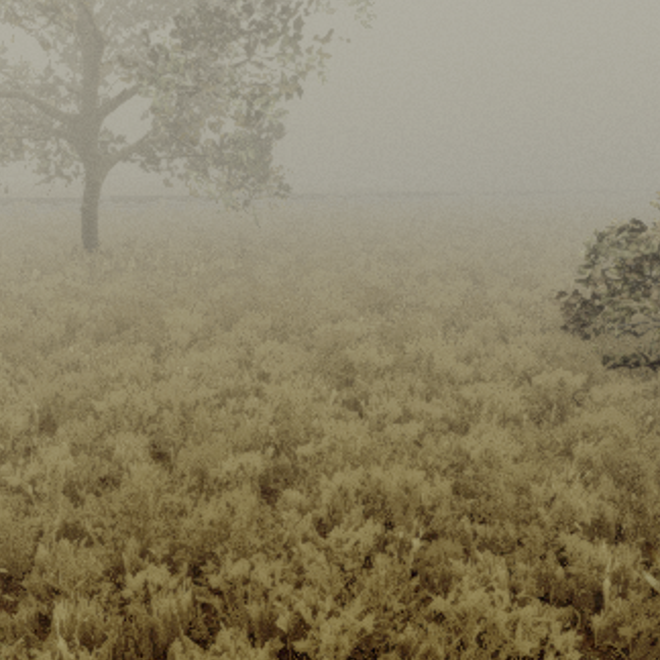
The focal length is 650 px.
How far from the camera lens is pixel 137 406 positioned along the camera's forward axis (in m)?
6.66

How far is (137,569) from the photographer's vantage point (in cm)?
444

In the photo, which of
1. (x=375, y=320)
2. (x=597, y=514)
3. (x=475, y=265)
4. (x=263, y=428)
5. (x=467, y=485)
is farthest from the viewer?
(x=475, y=265)

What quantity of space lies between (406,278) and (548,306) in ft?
11.9

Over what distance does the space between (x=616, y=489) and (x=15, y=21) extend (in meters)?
13.2

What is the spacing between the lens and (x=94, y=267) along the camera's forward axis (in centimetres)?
1514

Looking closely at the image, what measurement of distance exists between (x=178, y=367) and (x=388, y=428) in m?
2.99

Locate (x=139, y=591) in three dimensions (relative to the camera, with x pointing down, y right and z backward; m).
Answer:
(1.75, -1.27, -4.06)

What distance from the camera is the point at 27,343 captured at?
9374 millimetres

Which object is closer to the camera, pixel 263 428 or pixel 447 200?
pixel 263 428

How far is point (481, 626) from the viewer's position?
3730 millimetres

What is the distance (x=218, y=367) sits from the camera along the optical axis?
8.48 m

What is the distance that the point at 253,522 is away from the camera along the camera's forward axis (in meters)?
4.51

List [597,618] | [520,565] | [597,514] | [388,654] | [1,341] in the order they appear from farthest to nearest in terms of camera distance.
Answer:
[1,341]
[597,514]
[520,565]
[597,618]
[388,654]

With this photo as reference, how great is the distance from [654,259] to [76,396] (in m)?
7.52

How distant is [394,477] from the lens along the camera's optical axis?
518 centimetres

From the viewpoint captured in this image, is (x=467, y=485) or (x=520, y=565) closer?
(x=520, y=565)

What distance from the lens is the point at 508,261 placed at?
1888 cm

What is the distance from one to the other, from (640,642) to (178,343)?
7.27 m

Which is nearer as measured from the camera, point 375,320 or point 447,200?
point 375,320

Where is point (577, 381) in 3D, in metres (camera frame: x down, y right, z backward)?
(0.69, 2.92, -8.17)
